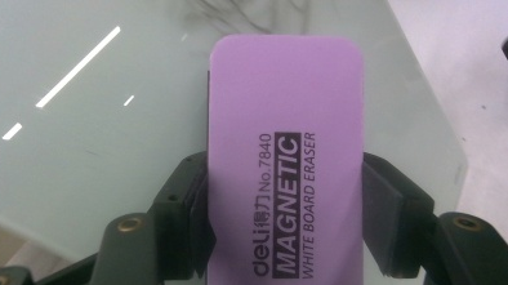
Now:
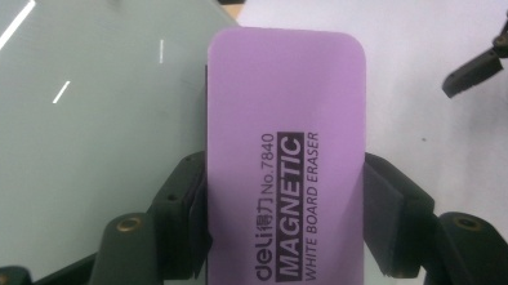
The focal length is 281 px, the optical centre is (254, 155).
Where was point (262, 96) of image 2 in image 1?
moved
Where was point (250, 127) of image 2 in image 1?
moved
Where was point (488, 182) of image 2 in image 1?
out of view
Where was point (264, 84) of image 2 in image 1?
moved
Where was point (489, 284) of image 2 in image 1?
on the gripper
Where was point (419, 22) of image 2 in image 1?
[480, 18]
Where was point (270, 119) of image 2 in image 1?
moved
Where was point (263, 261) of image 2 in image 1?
moved
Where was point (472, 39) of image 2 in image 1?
out of view
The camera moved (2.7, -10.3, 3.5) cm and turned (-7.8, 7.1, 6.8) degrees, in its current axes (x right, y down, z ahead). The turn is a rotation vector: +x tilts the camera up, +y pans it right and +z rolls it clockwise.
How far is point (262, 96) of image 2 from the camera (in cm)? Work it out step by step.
Same point in image 1: it moved, so can't triangulate
Estimated depth ≈ 8.7 cm
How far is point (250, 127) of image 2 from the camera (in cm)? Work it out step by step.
Same point in image 1: it moved, so can't triangulate
Estimated depth ≈ 8.7 cm
